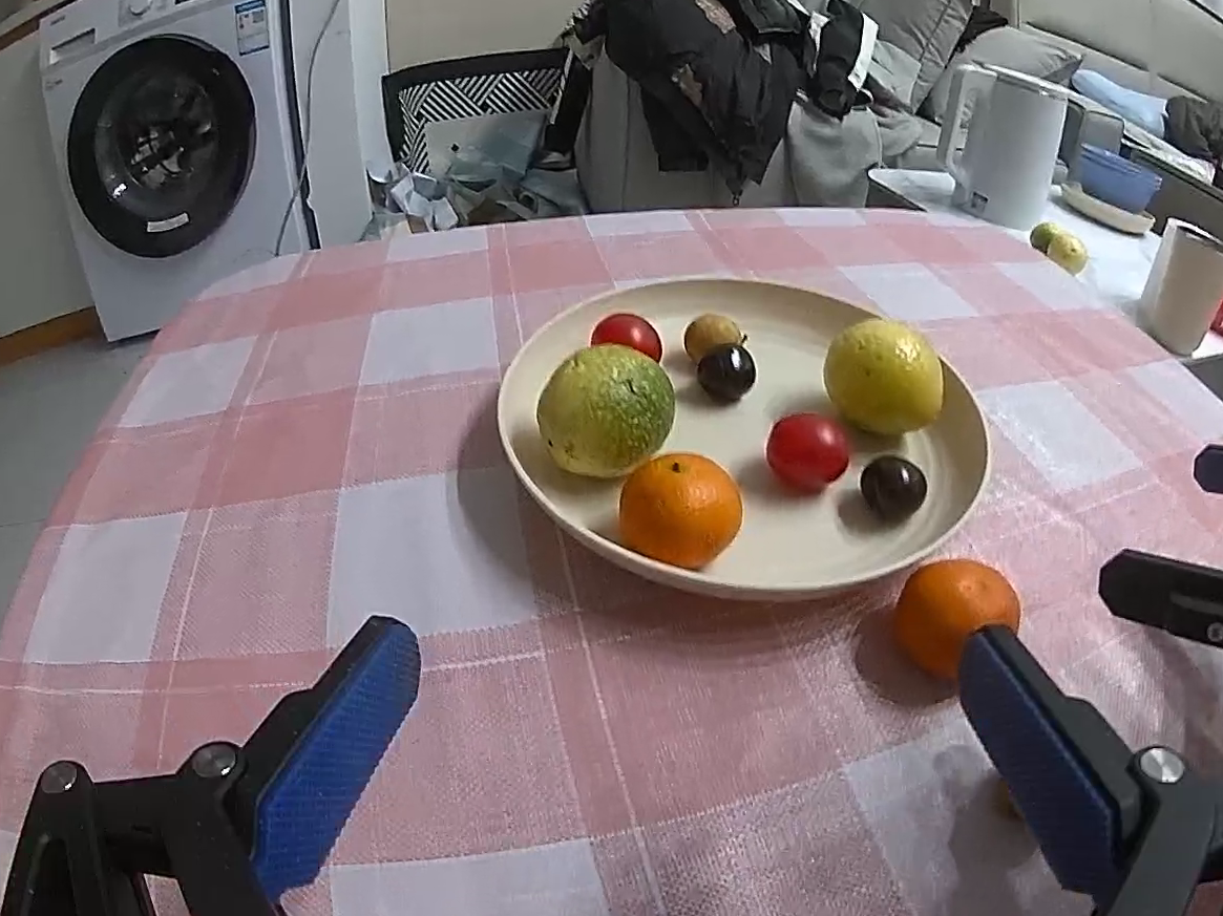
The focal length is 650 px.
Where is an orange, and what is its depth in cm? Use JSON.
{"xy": [678, 510], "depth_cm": 19.3}
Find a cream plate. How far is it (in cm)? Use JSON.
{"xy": [795, 548], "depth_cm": 22.2}
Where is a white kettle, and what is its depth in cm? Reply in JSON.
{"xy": [1005, 169], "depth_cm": 76.0}
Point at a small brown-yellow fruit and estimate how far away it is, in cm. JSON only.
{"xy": [713, 329], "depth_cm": 29.4}
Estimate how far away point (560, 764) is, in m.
0.159
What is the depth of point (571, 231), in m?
0.439
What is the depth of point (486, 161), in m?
1.571
